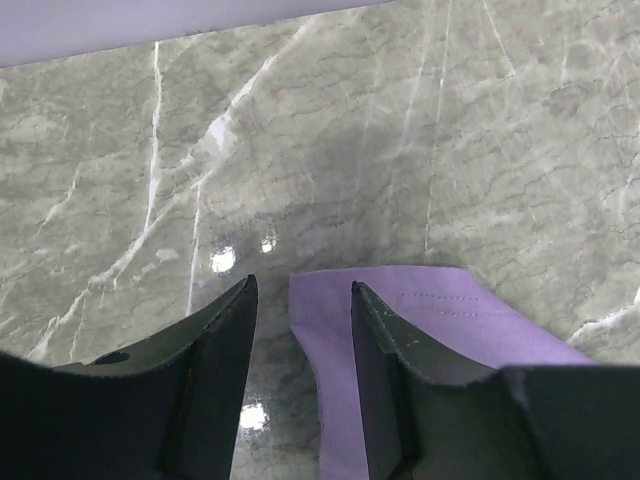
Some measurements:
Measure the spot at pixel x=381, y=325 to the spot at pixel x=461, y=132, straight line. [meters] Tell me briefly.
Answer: Just about 0.110 metres.
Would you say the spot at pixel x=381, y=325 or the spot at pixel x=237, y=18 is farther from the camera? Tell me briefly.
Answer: That would be the spot at pixel x=237, y=18.
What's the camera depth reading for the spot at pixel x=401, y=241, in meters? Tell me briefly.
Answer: Depth: 0.170 metres.
